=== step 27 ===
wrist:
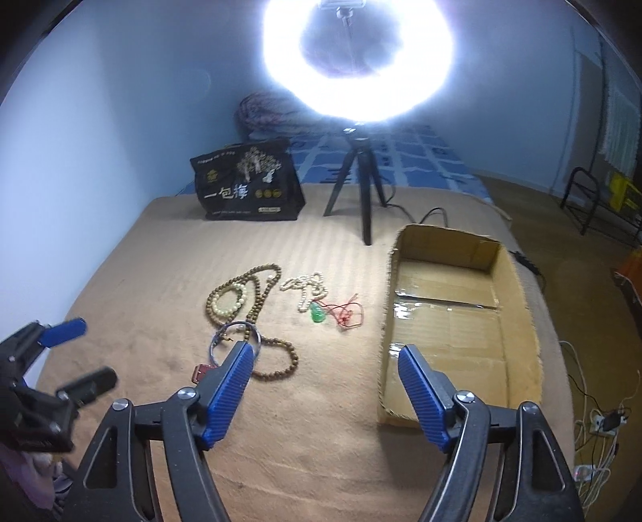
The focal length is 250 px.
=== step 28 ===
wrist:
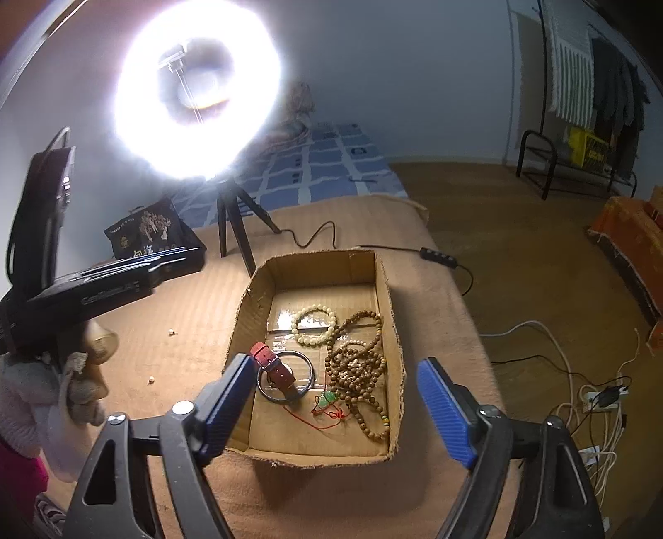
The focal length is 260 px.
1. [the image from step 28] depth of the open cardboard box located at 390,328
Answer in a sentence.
Measured from the camera, the open cardboard box located at 390,328 is 26.2 cm away.
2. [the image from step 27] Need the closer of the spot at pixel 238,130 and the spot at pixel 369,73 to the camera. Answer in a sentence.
Between the spot at pixel 238,130 and the spot at pixel 369,73, the one that comes first in depth is the spot at pixel 369,73.
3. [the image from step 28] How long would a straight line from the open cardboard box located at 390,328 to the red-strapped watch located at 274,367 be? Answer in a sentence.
The distance of the open cardboard box located at 390,328 from the red-strapped watch located at 274,367 is about 12.8 cm.
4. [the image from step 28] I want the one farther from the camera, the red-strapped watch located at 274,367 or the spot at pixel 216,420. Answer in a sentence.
Comparing the spot at pixel 216,420 and the red-strapped watch located at 274,367, the more distant object is the red-strapped watch located at 274,367.
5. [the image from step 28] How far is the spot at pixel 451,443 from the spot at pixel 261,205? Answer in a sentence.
Going straight from the spot at pixel 451,443 to the spot at pixel 261,205 covers 67.7 cm.
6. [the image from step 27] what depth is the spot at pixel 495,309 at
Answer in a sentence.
As far as I can tell, the spot at pixel 495,309 is 28.2 cm from the camera.
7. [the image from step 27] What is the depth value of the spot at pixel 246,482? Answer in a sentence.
The z-distance from the camera to the spot at pixel 246,482 is 17.7 cm.
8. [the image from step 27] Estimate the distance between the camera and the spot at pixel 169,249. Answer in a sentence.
The distance from the camera to the spot at pixel 169,249 is 45.6 cm.
